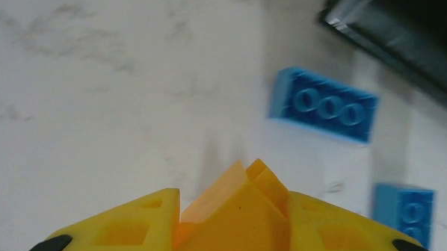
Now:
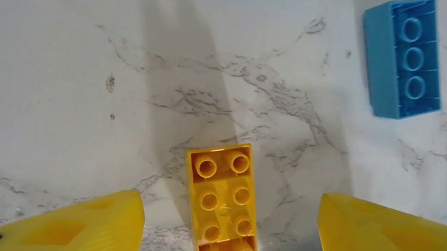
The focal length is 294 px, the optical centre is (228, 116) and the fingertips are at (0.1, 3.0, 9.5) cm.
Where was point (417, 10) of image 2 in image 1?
[419, 197]
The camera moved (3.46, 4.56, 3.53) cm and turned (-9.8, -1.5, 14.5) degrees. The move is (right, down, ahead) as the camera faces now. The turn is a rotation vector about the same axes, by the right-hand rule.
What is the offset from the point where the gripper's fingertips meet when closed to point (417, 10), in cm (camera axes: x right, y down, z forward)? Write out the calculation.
In image 1: (419, 197)
Lens distortion: small
Without the rotation = (419, 197) rotated by (9.8, 1.5, -14.5) degrees = (435, 96)
Disparity in y = 96 − 10 = 86 px
Pixels from centre = 96 − 116 = -20 px
Depth = (focal length × move down − pixels from centre × move ahead) / disparity = (294 × 4.56 − (-20) × 3.53) / 86 = (1340.64 − (-70.6)) / 86 = 1411.24 / 86 = 16.4 cm
Right of the camera ≈ 10.7 cm
Down from the camera ≈ -6.0 cm
Offset = (right, down, depth) − fingertips = (10.7, -6.0, 16.4) − (0.1, 3.0, 9.5) = (10.6, -9.0, 6.9) cm
Between the fingers? no
